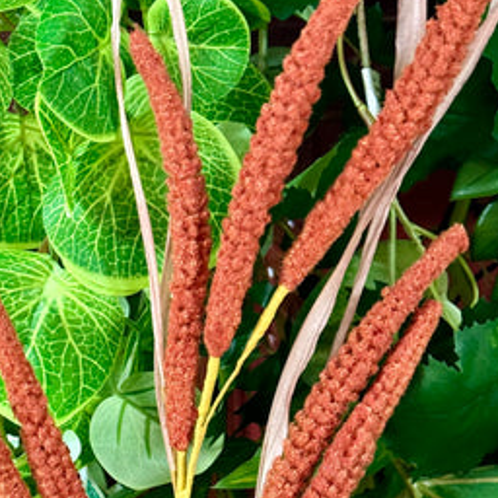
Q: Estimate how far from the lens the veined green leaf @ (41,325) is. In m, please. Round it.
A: Maybe 0.91 metres.
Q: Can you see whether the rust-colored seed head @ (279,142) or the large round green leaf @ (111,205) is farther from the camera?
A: The large round green leaf is the more distant one.
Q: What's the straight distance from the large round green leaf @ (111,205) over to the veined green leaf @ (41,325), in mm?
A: Looks like 70 millimetres.
